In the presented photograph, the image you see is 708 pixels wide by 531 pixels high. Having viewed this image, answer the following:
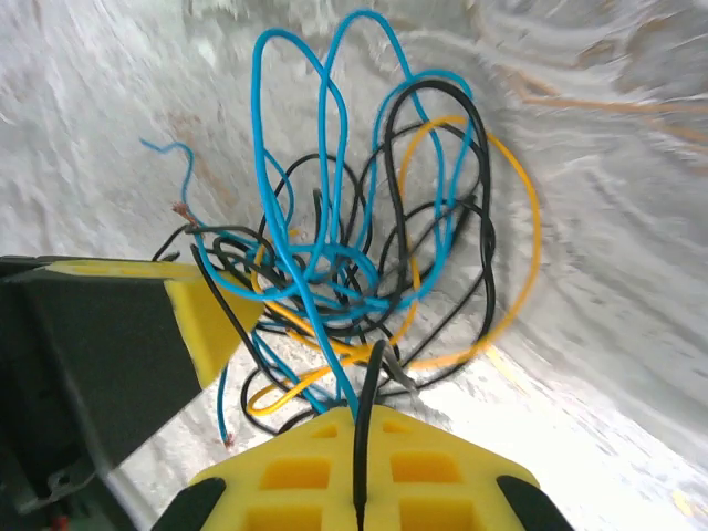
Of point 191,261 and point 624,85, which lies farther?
point 191,261

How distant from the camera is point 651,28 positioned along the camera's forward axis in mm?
109

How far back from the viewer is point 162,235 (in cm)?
23.3

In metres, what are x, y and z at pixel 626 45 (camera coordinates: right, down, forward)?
(0.071, -0.058, 0.112)

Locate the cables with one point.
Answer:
(354,254)

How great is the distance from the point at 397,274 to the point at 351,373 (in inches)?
1.76

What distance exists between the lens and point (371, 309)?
0.470ft

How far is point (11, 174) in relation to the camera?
0.352 metres

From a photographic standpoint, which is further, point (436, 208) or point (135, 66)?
point (135, 66)

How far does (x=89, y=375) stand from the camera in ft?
0.364

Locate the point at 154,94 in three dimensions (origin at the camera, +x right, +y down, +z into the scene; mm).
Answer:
(-109, -93, 233)

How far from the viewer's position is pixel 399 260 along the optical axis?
143mm

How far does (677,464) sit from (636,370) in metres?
0.025

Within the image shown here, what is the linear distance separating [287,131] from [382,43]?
5.2 centimetres

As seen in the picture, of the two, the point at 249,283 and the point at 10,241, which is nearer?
the point at 249,283

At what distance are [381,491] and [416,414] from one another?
94 millimetres

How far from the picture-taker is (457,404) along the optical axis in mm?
142

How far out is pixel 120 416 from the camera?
117 millimetres
